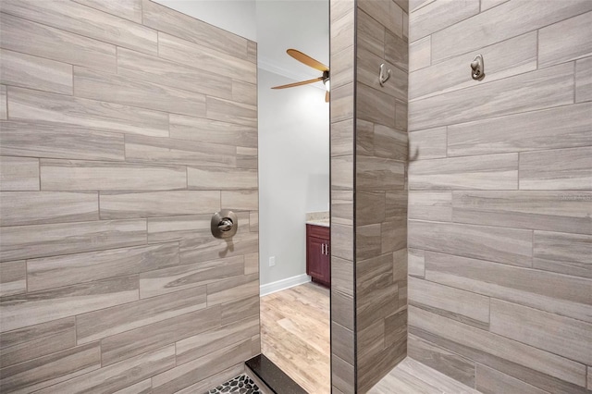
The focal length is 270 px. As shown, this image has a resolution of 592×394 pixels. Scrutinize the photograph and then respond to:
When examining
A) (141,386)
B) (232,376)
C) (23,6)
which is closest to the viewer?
(23,6)

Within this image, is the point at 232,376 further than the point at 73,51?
Yes

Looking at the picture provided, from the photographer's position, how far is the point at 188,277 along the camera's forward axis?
1437mm

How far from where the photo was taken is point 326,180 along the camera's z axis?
11.7 ft

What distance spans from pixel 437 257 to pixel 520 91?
2.57ft

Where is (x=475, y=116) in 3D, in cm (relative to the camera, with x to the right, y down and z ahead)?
(79, -35, 117)

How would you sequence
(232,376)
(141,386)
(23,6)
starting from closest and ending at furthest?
(23,6) → (141,386) → (232,376)

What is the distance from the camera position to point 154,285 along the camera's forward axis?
4.37ft

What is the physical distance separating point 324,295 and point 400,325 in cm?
153

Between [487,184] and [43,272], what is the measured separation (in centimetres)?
186

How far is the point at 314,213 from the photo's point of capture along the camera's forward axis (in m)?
3.39

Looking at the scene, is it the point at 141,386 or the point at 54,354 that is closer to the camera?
the point at 54,354

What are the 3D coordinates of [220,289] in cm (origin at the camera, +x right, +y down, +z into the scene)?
(-44, 53, 156)

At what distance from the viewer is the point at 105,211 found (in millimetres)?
1195

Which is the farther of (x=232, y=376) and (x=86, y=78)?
(x=232, y=376)

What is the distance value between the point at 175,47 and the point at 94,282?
1.19 m

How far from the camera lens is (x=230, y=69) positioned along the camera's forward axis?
5.16 feet

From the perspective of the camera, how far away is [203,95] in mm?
1476

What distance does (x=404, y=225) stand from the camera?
138 centimetres

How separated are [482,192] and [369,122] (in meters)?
0.58

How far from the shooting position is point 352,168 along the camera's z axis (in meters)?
1.08

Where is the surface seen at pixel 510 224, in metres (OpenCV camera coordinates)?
(0.88, 0.11, 1.10)

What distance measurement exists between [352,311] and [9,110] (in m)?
1.53
